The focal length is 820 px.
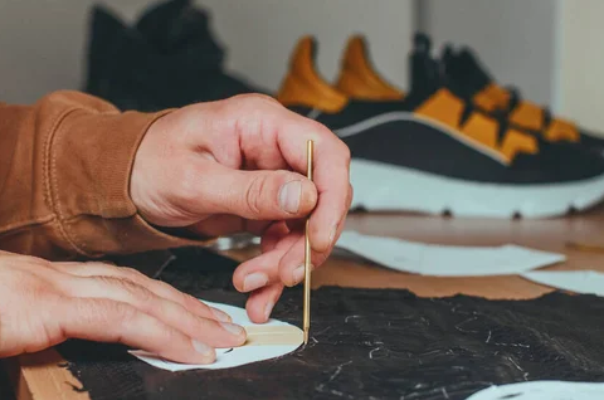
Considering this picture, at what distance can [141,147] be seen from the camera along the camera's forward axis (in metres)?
0.66

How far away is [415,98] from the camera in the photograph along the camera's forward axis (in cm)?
129

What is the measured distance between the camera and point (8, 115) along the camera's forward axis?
75 cm

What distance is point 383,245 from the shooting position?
931mm

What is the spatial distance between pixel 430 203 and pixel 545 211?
17cm

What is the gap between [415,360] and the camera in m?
0.49

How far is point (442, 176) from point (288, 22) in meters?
1.03

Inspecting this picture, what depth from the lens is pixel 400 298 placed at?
2.19 ft

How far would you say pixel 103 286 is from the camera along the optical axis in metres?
0.51

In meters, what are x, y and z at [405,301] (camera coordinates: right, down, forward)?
(0.08, 0.08, 0.66)

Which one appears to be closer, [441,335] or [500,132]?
[441,335]

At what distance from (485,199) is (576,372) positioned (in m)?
0.74

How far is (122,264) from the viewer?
76 cm

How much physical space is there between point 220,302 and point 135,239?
0.35 feet

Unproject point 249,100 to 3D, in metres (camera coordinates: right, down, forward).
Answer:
(-0.04, -0.08, 0.64)

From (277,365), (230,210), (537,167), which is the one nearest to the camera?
(277,365)

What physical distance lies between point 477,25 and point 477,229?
1.06 m

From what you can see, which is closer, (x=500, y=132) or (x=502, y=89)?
(x=500, y=132)

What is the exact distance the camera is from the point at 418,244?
963mm

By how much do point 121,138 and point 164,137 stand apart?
4 cm

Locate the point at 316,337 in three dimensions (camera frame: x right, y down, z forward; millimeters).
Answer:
(10, 92, 548)

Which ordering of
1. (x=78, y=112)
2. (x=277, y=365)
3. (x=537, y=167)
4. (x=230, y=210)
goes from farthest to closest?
(x=537, y=167) → (x=78, y=112) → (x=230, y=210) → (x=277, y=365)
